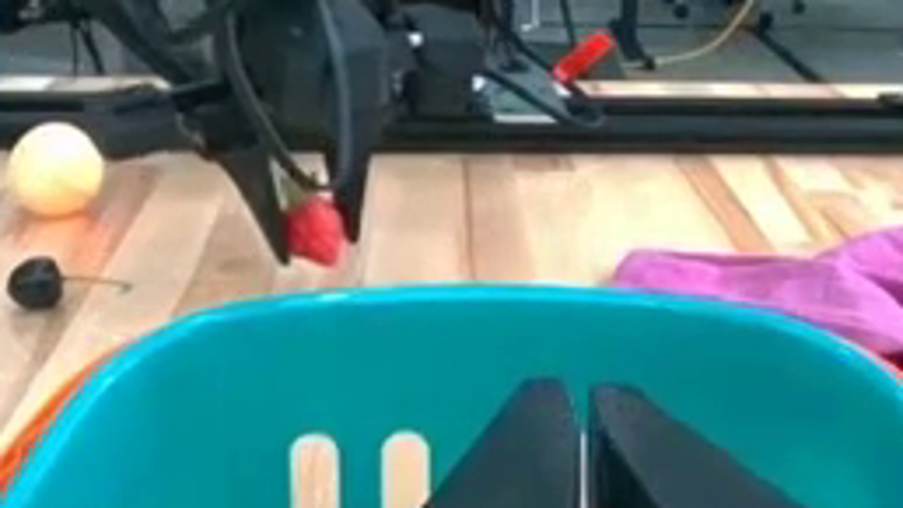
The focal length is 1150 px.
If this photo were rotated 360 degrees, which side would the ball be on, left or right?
left
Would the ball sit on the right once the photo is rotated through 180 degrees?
yes
